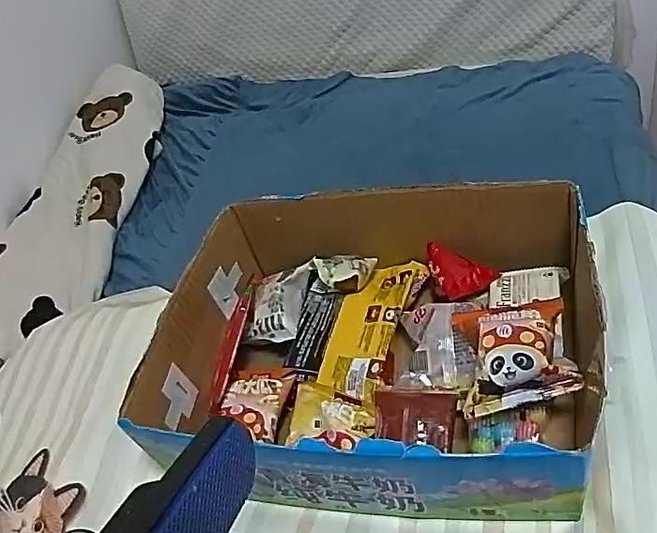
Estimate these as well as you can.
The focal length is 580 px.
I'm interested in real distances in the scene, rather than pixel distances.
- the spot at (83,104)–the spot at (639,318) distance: 1.71 m
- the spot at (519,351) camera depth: 0.43 m
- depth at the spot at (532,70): 1.71 m
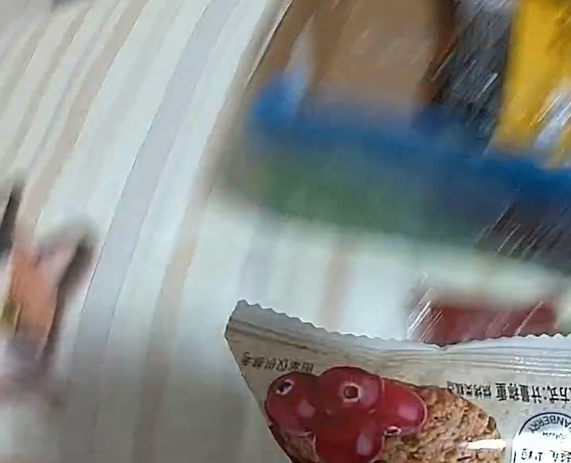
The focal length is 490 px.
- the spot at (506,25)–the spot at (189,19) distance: 0.22 m
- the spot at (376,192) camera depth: 0.23 m
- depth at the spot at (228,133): 0.29 m
